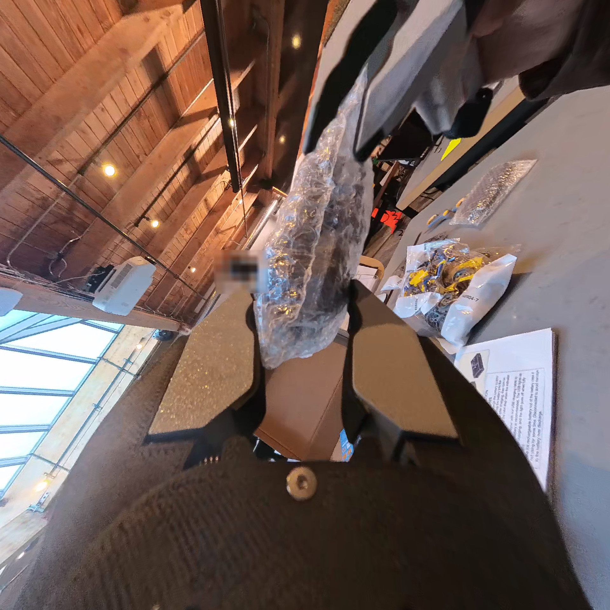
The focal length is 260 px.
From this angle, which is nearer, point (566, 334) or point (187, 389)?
point (187, 389)

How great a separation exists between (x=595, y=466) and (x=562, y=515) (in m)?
0.05

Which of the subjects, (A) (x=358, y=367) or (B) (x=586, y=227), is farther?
(B) (x=586, y=227)

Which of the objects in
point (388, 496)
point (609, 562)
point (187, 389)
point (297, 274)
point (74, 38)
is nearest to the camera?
point (388, 496)

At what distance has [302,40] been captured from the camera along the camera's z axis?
3.89 metres

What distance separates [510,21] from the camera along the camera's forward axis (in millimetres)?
151

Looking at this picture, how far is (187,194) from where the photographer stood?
468.1cm

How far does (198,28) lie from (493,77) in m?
4.49

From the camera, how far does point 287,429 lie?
0.62 m

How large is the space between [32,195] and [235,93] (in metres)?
3.56

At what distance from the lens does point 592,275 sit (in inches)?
11.02

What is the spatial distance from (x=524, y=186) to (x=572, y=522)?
521 mm

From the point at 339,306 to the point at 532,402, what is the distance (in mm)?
278

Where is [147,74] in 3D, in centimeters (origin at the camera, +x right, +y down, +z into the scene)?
(-170.5, -250.2, 277.8)

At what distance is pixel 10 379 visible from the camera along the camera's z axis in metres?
4.96

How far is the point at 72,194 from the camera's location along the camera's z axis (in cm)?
221.0

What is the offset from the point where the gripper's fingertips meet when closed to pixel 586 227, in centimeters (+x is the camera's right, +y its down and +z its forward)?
(34.9, -8.2, 16.5)

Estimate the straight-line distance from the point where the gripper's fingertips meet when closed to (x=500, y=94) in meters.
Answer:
0.82

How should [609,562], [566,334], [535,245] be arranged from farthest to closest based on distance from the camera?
[535,245]
[566,334]
[609,562]

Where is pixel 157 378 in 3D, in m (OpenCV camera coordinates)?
(-0.044, 0.022, 0.076)

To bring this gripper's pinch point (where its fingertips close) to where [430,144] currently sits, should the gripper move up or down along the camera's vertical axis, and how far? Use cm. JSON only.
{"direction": "up", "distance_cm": 60.8}

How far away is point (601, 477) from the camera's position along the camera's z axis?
0.638ft

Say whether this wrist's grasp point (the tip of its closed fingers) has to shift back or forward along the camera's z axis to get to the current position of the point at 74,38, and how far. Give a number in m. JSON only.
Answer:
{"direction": "forward", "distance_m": 1.908}

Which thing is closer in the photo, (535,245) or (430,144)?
(535,245)

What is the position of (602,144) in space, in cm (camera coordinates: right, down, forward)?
(42.3, -22.8, 36.4)

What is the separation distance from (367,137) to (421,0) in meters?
0.06

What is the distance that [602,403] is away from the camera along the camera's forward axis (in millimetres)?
216
